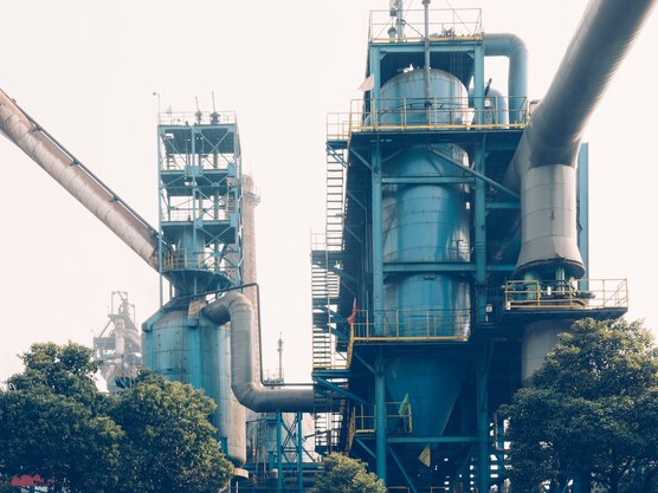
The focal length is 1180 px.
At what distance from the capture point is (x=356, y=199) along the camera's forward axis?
6021 cm

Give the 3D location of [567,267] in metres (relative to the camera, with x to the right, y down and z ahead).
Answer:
(10.01, 0.89, 49.28)

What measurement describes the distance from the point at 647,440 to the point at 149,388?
78.2ft

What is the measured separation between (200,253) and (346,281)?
30.3ft

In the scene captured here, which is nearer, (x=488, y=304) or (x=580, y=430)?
(x=580, y=430)

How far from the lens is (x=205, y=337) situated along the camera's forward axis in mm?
72606

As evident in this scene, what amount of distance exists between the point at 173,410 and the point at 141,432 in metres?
1.91

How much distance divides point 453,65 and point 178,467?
77.3ft

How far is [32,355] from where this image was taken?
182 feet

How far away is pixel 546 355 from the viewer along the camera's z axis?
154 ft

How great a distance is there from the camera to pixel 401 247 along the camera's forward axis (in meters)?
54.2

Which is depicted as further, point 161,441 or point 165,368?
point 165,368

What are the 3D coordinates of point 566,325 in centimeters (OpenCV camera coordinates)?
(983, 328, 4863)

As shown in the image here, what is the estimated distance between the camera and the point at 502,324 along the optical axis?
49565mm

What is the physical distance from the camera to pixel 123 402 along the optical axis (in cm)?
5507

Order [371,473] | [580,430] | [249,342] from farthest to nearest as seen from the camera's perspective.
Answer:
[249,342] → [371,473] → [580,430]

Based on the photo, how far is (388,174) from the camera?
55499 mm

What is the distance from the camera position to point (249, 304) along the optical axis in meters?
70.7

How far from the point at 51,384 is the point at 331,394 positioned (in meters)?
14.5

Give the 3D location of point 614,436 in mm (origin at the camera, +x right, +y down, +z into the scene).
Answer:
(10298, 6866, 42275)

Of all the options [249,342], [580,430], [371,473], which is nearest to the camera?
[580,430]

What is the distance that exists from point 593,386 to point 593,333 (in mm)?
2052

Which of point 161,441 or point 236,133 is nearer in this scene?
point 161,441
